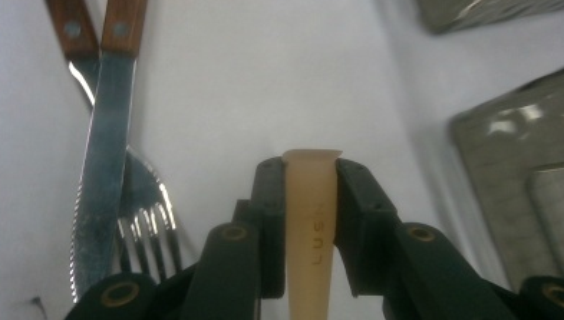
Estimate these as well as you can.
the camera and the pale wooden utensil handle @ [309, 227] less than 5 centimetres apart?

Nope

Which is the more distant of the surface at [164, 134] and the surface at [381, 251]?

The surface at [164, 134]

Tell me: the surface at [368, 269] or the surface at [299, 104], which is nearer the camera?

The surface at [368, 269]

